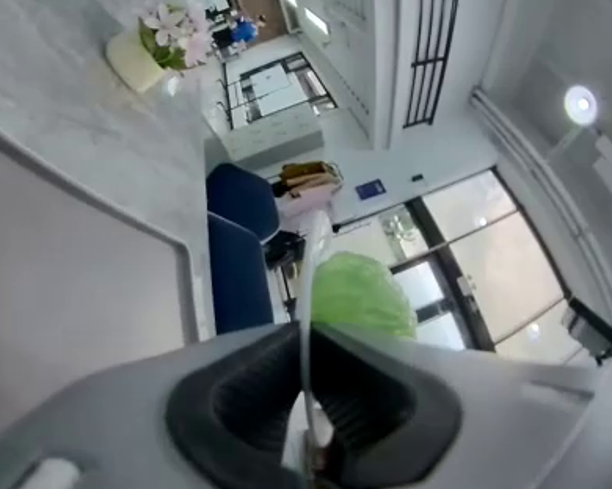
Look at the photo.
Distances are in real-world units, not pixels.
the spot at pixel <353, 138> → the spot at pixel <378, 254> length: 228.5 cm
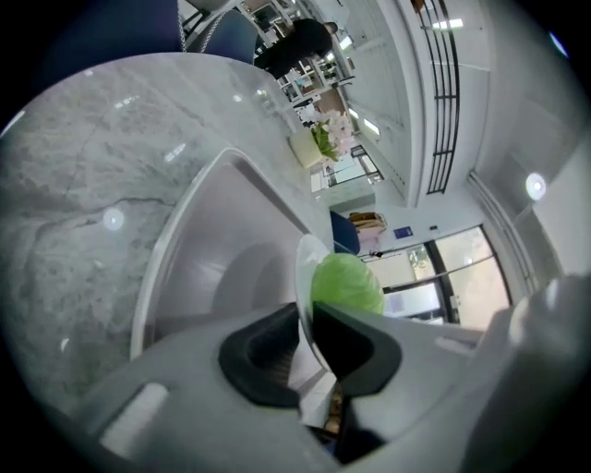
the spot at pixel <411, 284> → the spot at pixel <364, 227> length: 188.5 cm
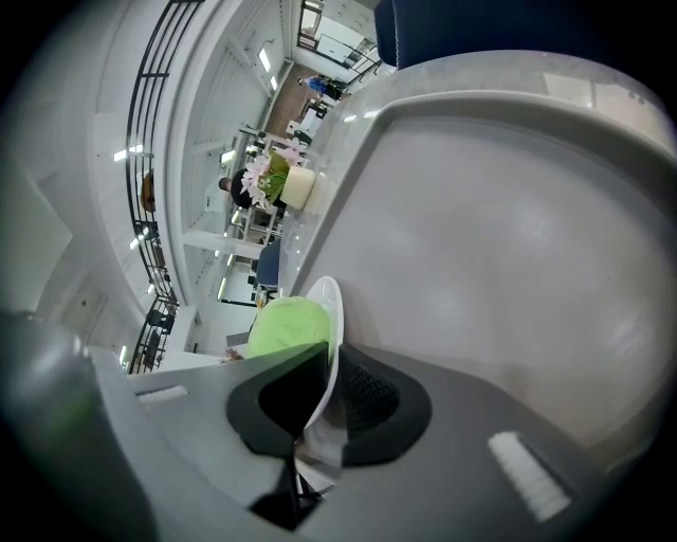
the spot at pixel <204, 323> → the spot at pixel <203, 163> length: 459.1 cm
